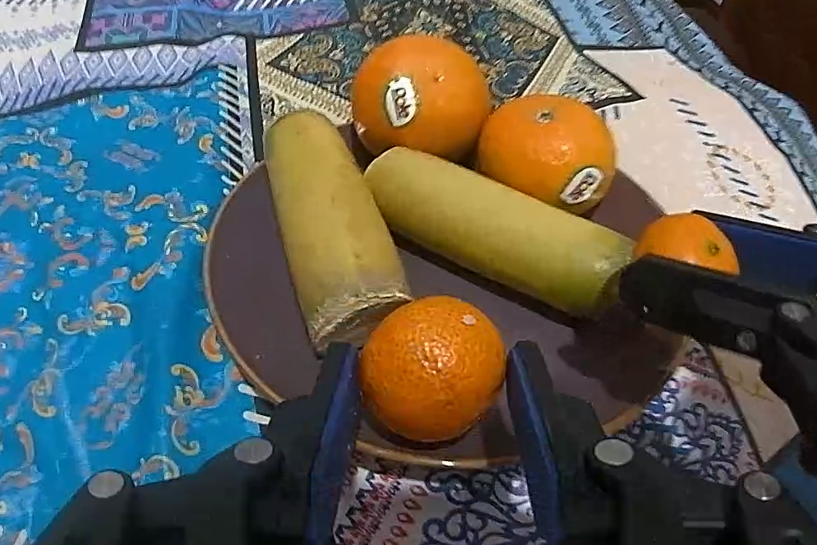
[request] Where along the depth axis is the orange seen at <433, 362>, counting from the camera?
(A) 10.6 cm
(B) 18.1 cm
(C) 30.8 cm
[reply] A
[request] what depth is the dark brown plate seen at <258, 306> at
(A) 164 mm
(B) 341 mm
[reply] A
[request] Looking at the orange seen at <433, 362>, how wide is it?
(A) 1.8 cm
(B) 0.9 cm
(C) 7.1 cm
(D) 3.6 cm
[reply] D
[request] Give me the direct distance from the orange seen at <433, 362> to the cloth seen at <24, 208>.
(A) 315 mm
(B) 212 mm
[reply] B
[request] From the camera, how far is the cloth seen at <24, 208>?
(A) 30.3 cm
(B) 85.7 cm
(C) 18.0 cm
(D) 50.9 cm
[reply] C
